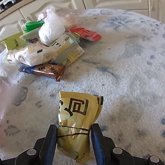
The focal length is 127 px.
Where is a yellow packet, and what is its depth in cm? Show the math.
Location: (78, 116)
Endpoints: (73, 159), (81, 92)
Apparent size = √((81 − 73)² + (159 − 92)²) = 67 px
Actual size ≈ 6.5 cm
Depth = focal length × actual size ÷ apparent size = 127 × 6.5 ÷ 67 = 12.3 cm
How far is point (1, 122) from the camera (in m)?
0.191
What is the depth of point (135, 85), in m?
0.146
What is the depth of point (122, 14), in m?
0.251
